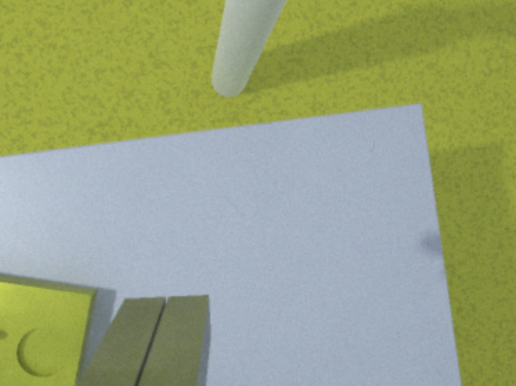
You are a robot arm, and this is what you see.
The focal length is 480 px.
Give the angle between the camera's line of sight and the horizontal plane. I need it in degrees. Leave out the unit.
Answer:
82
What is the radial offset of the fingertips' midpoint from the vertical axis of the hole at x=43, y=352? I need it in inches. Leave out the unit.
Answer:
6.2
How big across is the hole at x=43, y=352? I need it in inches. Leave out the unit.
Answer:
1.8
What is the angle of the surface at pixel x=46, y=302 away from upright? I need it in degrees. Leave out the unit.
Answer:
90
